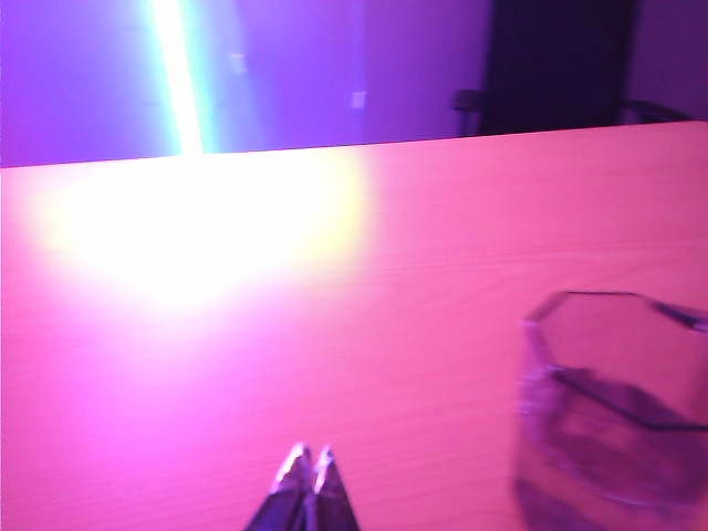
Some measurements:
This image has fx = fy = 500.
Q: Calculate the distance from the point at (x=614, y=409) to the table at (x=441, y=242). Answer in centimeters. Format: JSON
A: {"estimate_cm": 32.4}
Q: The point at (x=614, y=409) is less than 26 cm from camera, true? Format: JSON
A: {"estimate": true}
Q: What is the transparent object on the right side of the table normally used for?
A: Holding contents
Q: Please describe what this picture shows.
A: A pink-lit tabletop with a bright glare is seen from above a gripper's pointed tips, with a transparent container with an angular rim at the right and a glowing strip of light against a purple background.
Q: What depth would a depth sensor at the camera report for pixel (x=506, y=344)? Answer in centimeters. Format: JSON
A: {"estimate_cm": 35.1}
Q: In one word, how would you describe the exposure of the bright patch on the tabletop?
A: Overexposed
